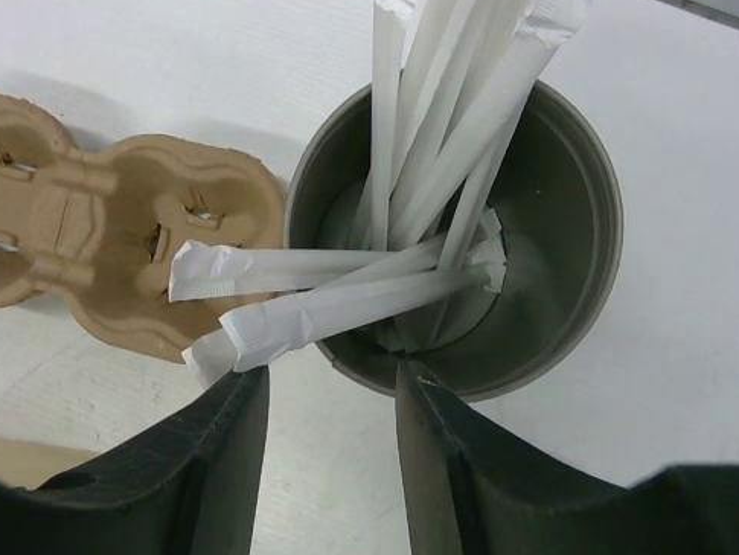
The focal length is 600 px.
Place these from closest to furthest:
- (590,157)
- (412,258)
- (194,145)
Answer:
(590,157) → (412,258) → (194,145)

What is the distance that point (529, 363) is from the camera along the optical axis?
18.9 centimetres

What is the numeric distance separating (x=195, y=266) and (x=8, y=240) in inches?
9.04

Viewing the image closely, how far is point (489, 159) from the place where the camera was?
7.77 inches

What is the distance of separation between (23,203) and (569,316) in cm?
28.9

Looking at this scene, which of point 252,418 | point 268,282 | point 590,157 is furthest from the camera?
point 590,157

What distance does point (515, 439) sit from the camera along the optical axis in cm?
9.4

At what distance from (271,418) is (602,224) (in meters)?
0.213

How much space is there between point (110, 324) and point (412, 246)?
0.499 feet

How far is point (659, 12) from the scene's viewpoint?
0.345 metres

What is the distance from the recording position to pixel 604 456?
337mm

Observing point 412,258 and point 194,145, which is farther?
point 194,145

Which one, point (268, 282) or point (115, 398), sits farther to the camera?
point (115, 398)

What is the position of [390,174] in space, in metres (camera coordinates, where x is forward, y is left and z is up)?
(0.208, -0.007, 0.035)

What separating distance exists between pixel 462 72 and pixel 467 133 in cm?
2.6

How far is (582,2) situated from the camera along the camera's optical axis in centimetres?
14.7

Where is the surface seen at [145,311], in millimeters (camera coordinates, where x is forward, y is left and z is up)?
(297, 113, -17)

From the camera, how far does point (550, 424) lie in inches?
13.26

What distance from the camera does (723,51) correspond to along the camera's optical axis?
1.132ft

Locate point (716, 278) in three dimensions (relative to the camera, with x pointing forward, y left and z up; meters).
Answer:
(0.341, -0.193, -0.001)

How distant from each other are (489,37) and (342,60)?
20.0 centimetres

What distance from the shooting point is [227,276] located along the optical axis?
15.6 cm

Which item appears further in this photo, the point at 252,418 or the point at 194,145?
the point at 194,145
